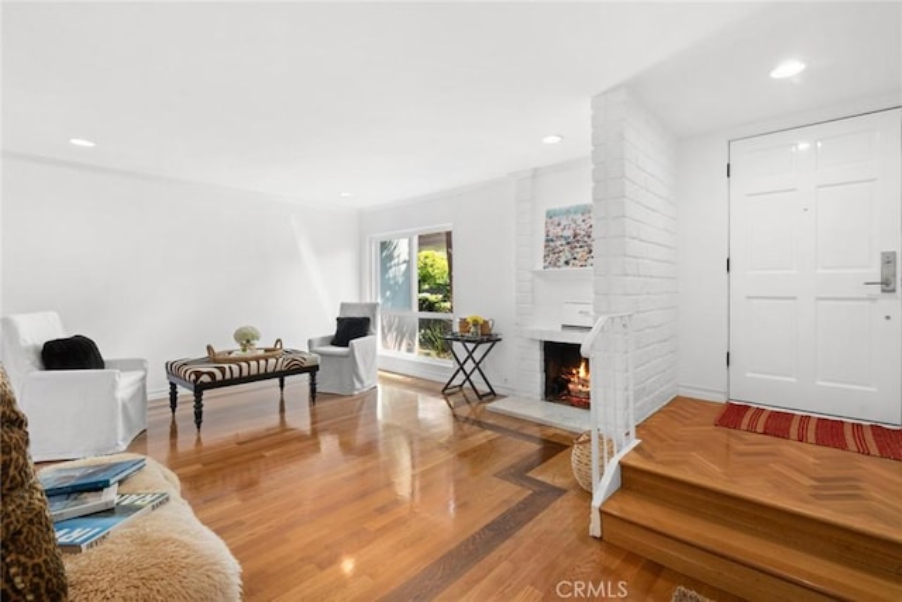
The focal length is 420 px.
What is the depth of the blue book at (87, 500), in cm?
118.6
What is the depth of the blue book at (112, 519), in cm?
112.1
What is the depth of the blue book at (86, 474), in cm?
132.7
